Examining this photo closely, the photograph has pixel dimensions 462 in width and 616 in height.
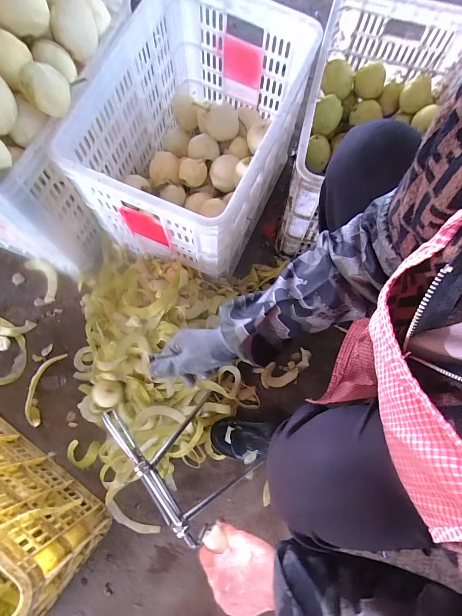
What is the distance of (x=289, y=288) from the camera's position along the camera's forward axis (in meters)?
0.389

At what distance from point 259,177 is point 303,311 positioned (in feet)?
1.383

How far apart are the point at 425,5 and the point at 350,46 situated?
0.529 ft

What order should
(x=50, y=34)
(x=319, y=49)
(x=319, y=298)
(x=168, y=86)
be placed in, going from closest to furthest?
(x=319, y=298), (x=50, y=34), (x=319, y=49), (x=168, y=86)

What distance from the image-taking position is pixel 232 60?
0.805m

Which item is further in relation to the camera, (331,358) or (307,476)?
(331,358)

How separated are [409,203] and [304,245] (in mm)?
528

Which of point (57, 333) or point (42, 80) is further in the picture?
point (57, 333)

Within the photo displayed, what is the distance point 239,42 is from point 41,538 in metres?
1.086

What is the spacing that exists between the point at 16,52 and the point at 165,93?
0.348 m

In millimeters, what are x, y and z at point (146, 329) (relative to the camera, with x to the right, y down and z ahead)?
(-181, 57, 641)

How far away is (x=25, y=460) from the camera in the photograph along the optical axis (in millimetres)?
595

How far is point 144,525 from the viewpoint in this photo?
0.597 m

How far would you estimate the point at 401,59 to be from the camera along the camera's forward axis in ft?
2.803

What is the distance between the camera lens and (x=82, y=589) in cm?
54.8

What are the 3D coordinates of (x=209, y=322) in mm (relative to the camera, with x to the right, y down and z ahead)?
(-48, 47, 695)

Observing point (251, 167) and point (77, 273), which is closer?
point (251, 167)

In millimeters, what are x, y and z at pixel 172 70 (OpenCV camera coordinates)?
(-138, -552, 822)

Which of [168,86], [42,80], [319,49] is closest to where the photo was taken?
[42,80]

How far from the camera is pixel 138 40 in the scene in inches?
26.66

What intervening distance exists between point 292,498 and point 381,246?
10.64 inches

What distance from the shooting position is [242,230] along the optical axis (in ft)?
2.436

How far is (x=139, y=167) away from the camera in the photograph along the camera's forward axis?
31.90 inches
